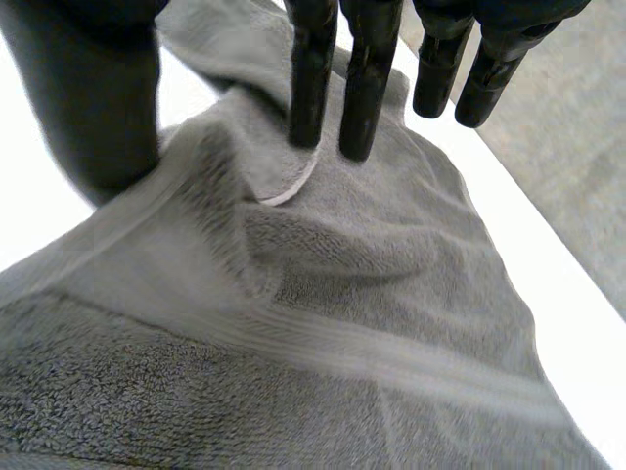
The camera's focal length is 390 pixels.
Of the spot at pixel (479,136) and the spot at pixel (579,34), the one farther from the camera is the spot at pixel (479,136).
The additional distance from the camera to the spot at pixel (519,170), beyond the spot at pixel (620,371), is 24.6 cm.
Depth comparison of the spot at pixel (536,298) and the spot at pixel (561,165): the farther is the spot at pixel (561,165).
